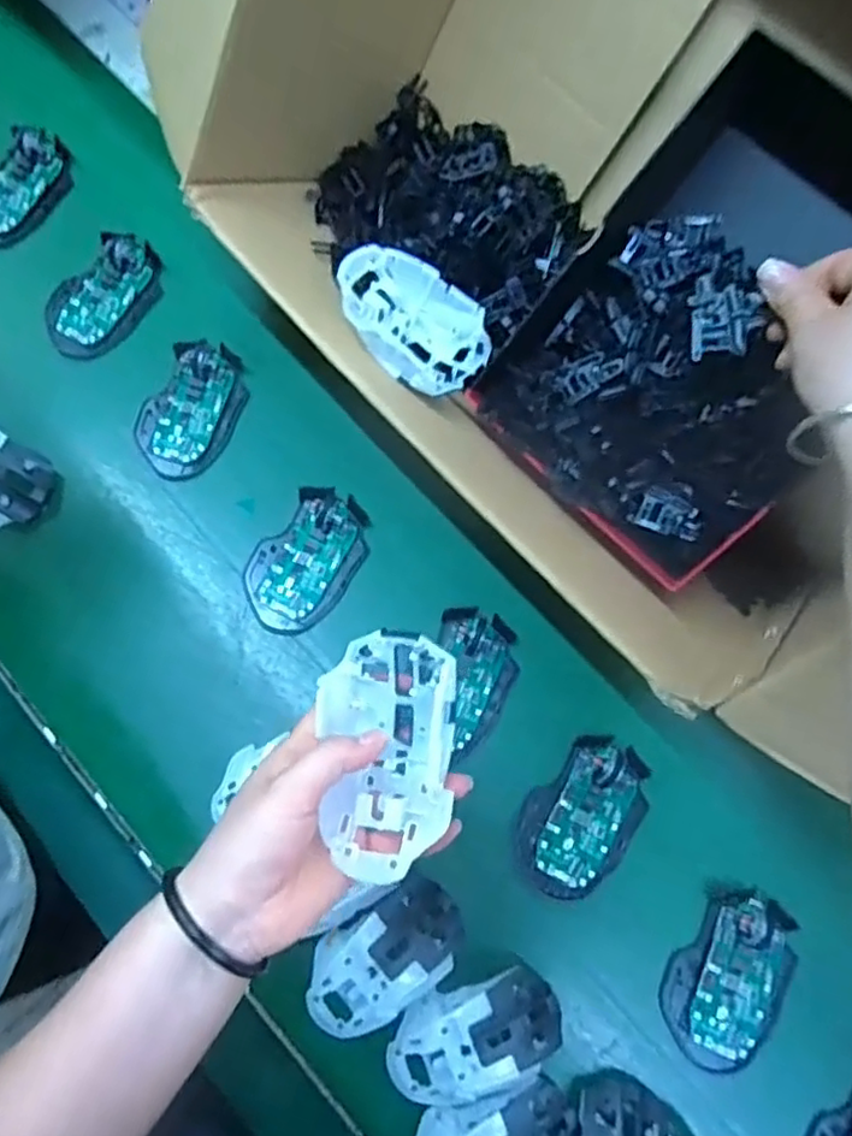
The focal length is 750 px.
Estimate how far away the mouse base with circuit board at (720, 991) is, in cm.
50.7
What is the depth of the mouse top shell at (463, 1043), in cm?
48.7
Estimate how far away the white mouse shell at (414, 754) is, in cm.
36.5
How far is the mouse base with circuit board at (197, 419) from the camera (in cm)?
61.0
